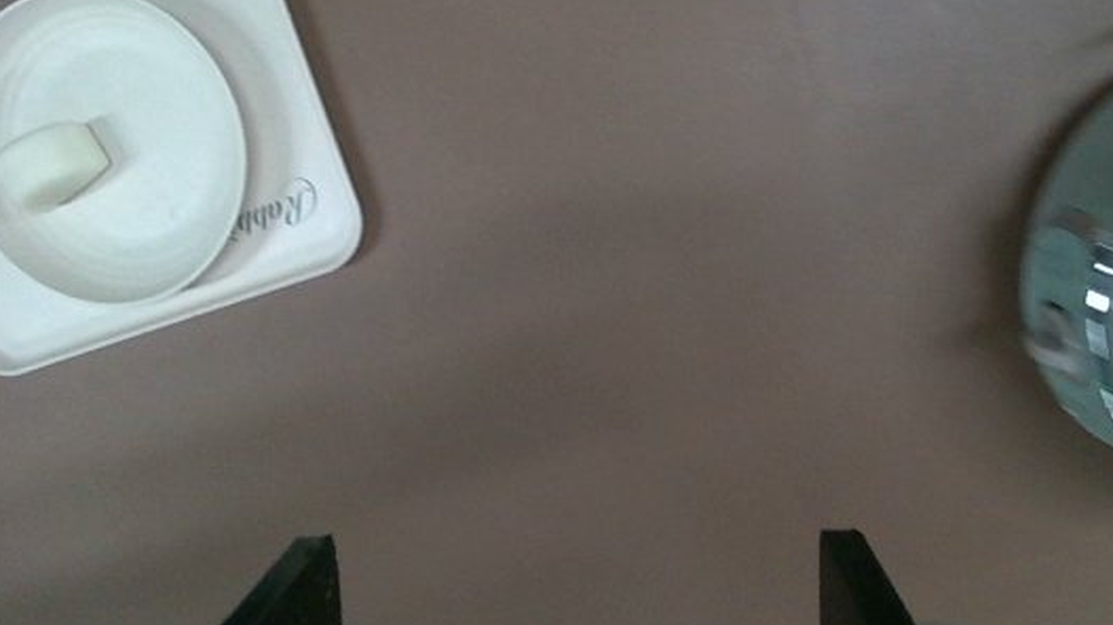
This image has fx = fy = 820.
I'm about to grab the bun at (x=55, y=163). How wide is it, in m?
0.048
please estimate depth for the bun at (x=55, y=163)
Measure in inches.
20.7
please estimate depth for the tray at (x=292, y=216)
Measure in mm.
518
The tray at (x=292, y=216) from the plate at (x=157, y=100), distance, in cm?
11.4
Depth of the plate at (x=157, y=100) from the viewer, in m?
0.517
